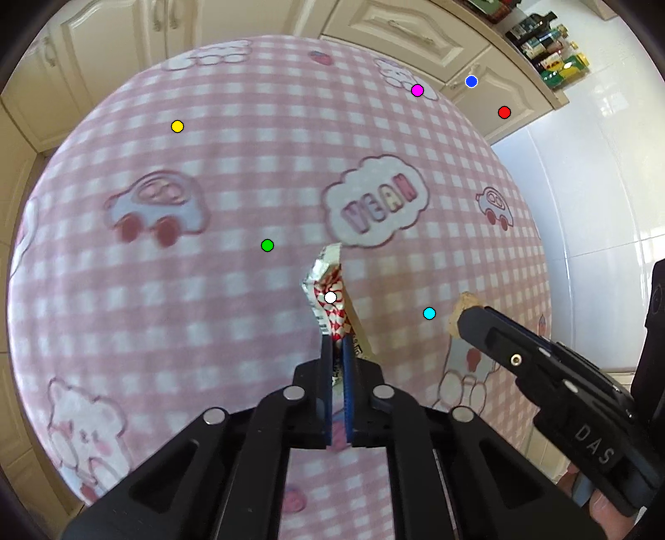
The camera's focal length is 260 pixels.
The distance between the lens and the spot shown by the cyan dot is 17 cm.
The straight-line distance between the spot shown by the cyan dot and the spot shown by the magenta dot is 23 cm.
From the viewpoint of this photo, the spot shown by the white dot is 12 cm away.
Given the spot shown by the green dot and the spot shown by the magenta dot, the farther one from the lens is the spot shown by the magenta dot.
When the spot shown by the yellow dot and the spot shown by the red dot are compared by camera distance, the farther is the spot shown by the red dot.
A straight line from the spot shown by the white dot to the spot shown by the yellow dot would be 15 cm long.
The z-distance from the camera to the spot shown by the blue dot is 52 cm.
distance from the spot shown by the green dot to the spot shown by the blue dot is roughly 83 cm
